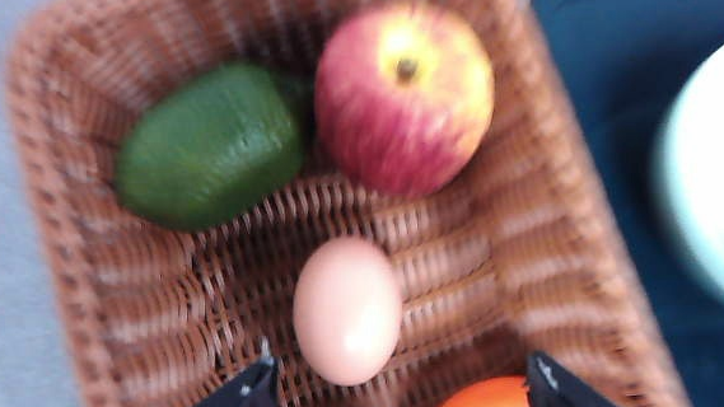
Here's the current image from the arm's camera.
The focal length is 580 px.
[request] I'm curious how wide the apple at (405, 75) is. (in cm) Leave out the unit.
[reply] 6.7
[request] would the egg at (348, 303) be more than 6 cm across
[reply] no
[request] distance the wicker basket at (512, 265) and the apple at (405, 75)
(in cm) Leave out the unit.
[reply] 10.1
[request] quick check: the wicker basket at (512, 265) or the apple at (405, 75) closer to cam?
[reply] apple
